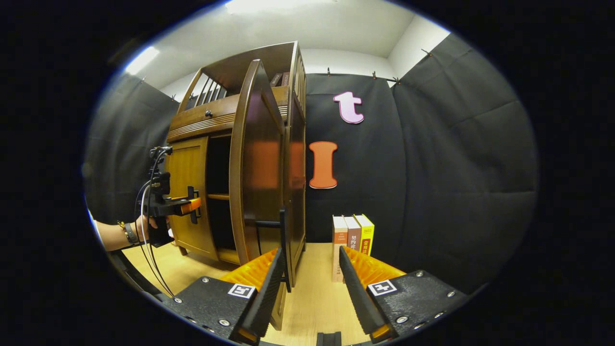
Q1. Give me the range from the camera to pixel [323, 169]. A rough figure will do. Answer in a sentence.
A1. The depth is 36 in.

Q2. Give me the range from the camera to pixel [228, 100]. A rough figure will do. Answer in a sentence.
A2. The depth is 17 in.

Q3. Give me the range from the camera to pixel [304, 278]. A rough figure will do. Answer in a sentence.
A3. The depth is 19 in.

